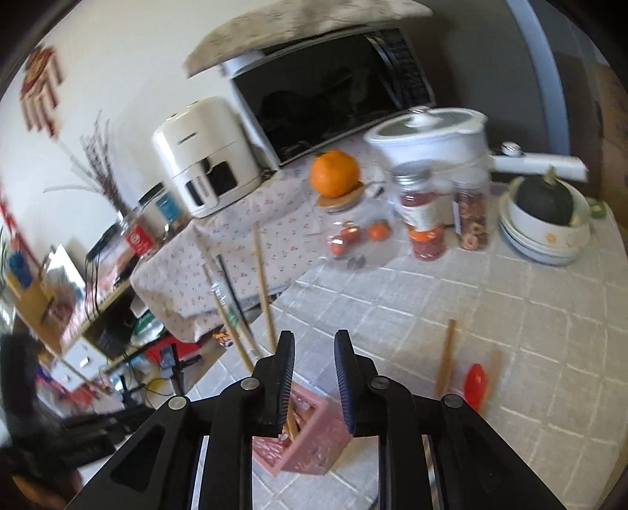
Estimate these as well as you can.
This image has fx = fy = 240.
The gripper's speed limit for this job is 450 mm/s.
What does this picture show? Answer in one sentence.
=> It shows a black gripper in front of a cloth-covered table with kitchen items such as jars, bowls, a pot and a pink basket.
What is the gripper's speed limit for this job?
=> The speed limit is 450 mm/s.
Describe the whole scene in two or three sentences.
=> A table with a pale checked cloth holds jars, stacked bowls with a dark green squash on top, a white pot with a lid, and a pink basket with sticks in it. Behind it are a microwave and a white appliance on a surface with a patterned cloth. Two black gripper fingers reach in from the bottom of the view.
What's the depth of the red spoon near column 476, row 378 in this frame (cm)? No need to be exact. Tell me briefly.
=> That's 19 centimeters.
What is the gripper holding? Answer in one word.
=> Nothing
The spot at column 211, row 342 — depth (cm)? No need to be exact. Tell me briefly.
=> I'd estimate 88 centimeters.
